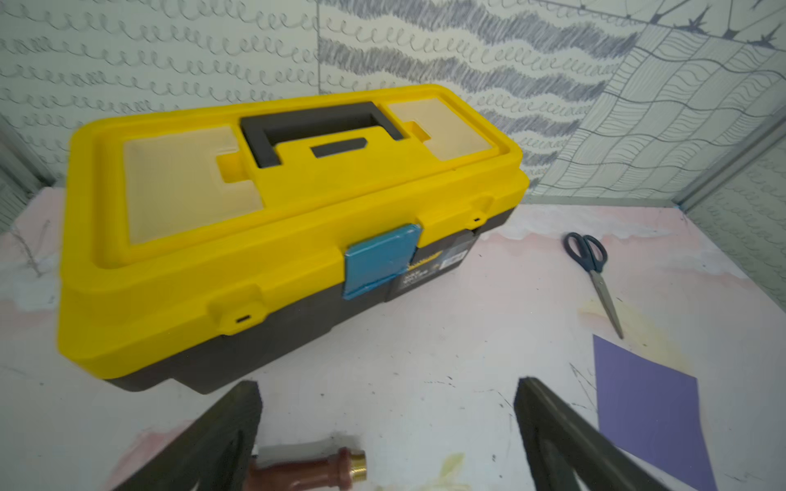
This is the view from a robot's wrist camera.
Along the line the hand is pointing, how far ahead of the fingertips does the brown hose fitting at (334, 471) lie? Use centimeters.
5.8
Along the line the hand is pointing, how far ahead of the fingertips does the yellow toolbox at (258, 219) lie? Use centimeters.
9.3
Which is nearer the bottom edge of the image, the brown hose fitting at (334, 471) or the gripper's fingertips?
the brown hose fitting at (334, 471)
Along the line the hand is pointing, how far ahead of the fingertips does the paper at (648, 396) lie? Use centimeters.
15.3
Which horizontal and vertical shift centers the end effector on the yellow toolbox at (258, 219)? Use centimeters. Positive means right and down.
-7.9, -2.3
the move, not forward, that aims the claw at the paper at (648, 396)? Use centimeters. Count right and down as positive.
31.4, 21.9
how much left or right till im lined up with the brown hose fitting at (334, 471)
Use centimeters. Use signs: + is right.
-4.4
